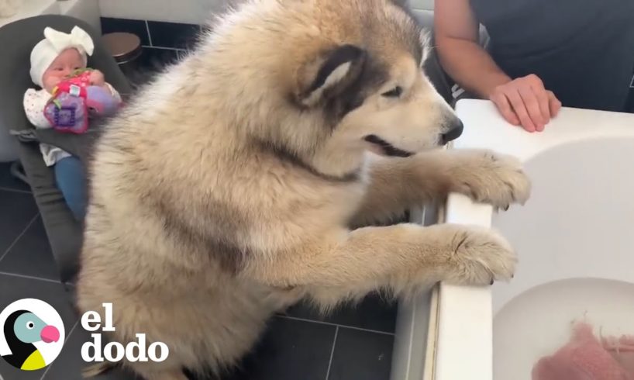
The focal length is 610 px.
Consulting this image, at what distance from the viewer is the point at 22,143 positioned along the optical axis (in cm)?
179

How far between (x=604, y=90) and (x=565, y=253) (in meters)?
0.44

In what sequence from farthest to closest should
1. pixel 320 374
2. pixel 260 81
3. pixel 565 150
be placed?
1. pixel 320 374
2. pixel 565 150
3. pixel 260 81

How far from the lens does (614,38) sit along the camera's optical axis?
1431 mm

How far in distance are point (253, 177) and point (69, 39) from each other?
1.15 m

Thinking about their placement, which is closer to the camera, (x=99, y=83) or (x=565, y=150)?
(x=565, y=150)

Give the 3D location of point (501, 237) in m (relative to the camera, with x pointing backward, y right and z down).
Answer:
(-1.02, 0.31, 0.08)

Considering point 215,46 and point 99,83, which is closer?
point 215,46

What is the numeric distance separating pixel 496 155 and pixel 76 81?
1281 millimetres

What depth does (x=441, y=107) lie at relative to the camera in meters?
1.01

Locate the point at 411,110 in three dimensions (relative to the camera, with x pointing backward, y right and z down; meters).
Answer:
(-0.98, 0.15, -0.13)

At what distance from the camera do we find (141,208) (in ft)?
3.71

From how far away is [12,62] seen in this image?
1.86 meters

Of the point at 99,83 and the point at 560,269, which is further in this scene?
the point at 99,83

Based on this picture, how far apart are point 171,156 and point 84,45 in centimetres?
106

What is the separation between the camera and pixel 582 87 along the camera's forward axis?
1.53m

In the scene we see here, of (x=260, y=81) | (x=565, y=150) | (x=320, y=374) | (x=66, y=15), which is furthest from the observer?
(x=66, y=15)

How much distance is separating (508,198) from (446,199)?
12 cm

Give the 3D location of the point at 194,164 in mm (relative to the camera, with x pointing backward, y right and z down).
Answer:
(-1038, -209, -44)

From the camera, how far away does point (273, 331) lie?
174 centimetres

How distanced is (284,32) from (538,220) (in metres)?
0.73

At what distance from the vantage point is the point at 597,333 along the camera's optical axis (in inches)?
56.8

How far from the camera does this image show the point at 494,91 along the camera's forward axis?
51.8 inches
